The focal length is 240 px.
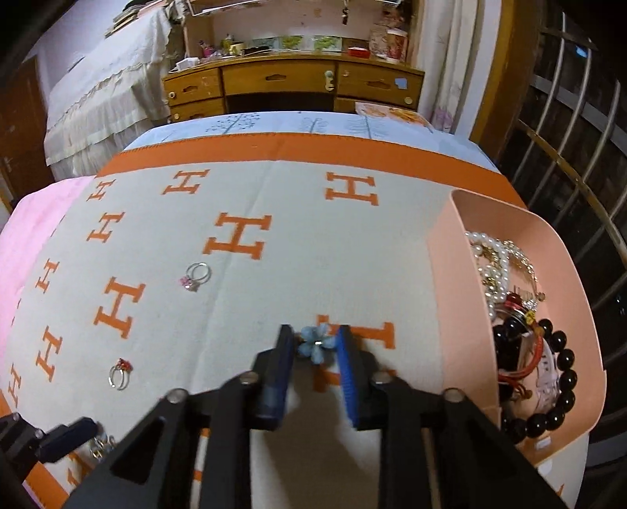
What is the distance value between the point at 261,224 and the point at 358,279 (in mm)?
85

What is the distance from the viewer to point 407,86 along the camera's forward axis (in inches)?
27.20

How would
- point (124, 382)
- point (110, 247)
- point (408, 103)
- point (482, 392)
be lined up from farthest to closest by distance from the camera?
point (408, 103) → point (110, 247) → point (124, 382) → point (482, 392)

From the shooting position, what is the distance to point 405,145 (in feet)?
0.890

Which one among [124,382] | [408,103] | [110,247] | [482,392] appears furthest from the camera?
[408,103]

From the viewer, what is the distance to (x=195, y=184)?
0.216m

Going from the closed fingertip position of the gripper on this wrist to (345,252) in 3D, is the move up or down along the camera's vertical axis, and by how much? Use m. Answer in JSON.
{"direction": "up", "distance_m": 0.048}

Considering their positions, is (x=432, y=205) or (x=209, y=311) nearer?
(x=209, y=311)

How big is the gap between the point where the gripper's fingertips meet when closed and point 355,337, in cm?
2.3

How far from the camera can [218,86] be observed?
77.5 cm

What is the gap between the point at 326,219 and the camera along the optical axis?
184 millimetres

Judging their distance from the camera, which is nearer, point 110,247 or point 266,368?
point 266,368

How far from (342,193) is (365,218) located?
0.118ft

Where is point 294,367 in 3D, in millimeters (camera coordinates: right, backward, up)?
(-10, -121, -52)

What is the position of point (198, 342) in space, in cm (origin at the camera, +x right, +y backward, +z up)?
(-6.8, -12.6, -4.4)

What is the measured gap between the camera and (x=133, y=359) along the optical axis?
0.377 feet

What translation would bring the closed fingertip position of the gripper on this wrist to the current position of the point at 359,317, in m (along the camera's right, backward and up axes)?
(0.026, -0.009, 0.008)

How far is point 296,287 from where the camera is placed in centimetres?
14.9

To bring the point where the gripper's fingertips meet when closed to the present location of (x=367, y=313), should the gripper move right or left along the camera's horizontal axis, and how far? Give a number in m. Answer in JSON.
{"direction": "right", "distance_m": 0.031}

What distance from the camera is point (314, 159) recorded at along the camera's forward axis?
0.781 feet

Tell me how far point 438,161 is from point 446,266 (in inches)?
7.73

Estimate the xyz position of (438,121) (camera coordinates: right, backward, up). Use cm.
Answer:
(51.9, -76.1, 61.8)

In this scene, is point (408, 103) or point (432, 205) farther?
point (408, 103)

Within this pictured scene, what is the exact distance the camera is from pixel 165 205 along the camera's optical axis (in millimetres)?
198

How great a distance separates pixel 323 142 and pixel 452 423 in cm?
29.3

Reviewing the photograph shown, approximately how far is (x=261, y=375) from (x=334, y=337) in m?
0.052

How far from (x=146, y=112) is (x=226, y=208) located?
1256 mm
